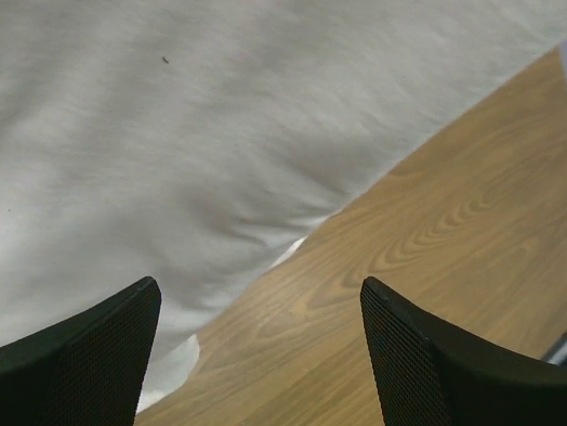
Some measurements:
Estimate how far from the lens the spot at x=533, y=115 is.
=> 508 millimeters
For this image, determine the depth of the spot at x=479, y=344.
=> 87 millimeters
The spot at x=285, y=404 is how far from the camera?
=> 289 millimeters
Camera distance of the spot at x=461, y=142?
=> 429 millimeters
